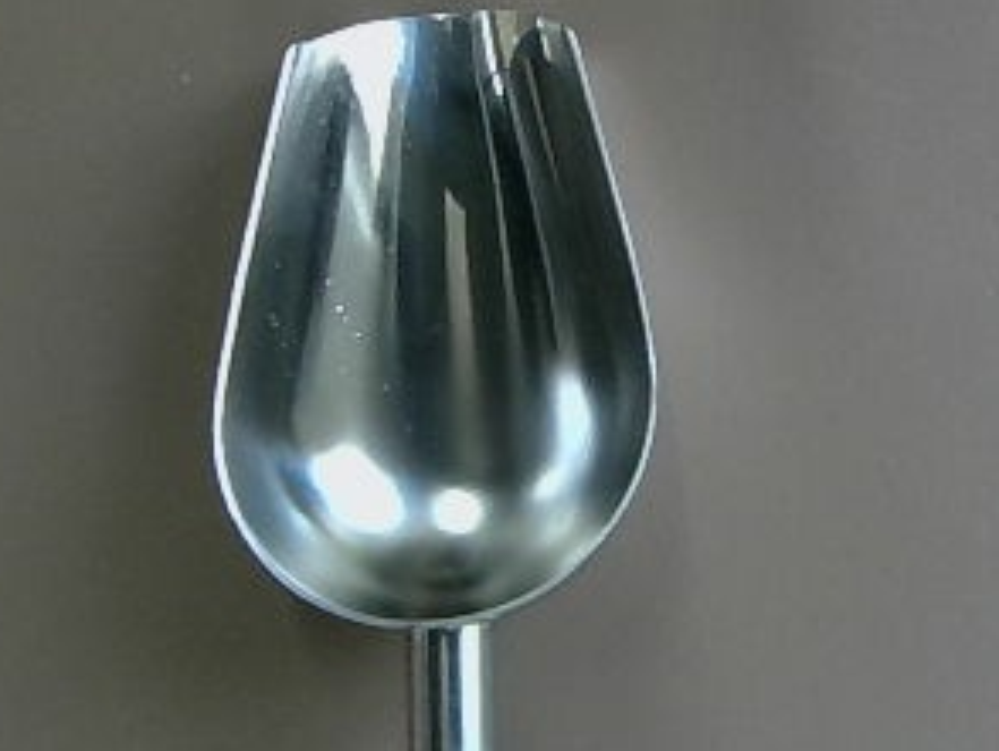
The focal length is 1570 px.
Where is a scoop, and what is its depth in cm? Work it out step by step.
Location: (436, 355)
Opposite edges: (225, 506), (623, 506)
Span in the image = 623 - 225 = 398 px
Actual span ≈ 8.5 cm
Distance from the camera = focal length × actual span / span in the image = 1570 × 8.5 / 398 = 33.5 cm
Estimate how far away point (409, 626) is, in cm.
33.3
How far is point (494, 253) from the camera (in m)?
0.36
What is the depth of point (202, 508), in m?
0.38
